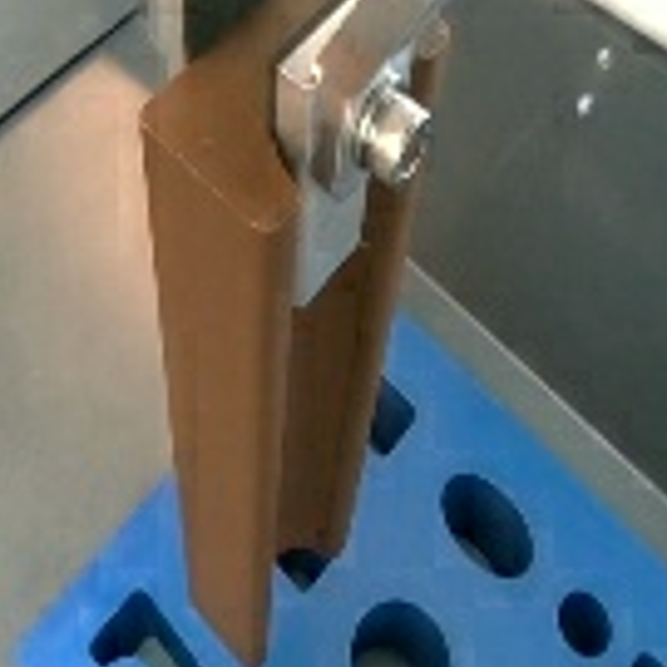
Prompt: Is the bar seen at x=249, y=358 more remote from the camera than pixel x=111, y=649?
Response: no

Prompt: Please tell me the depth of pixel x=101, y=86 as seen from the camera. Measure in mm. Just the number.
Response: 548

Prompt: Checking: how far is pixel x=214, y=328 from my camera right now (mm)? Just the number.
Response: 144

Prompt: Say how far pixel x=101, y=86 is from the bar seen at x=249, y=358. Measure in mm. Just the number.
Response: 456

Prompt: Pixel x=511, y=61 or pixel x=387, y=590: which one is farther away from the camera?
Response: pixel x=511, y=61

Prompt: How far from the camera would you say pixel x=37, y=536 is (mm)? Just the number.
Response: 397

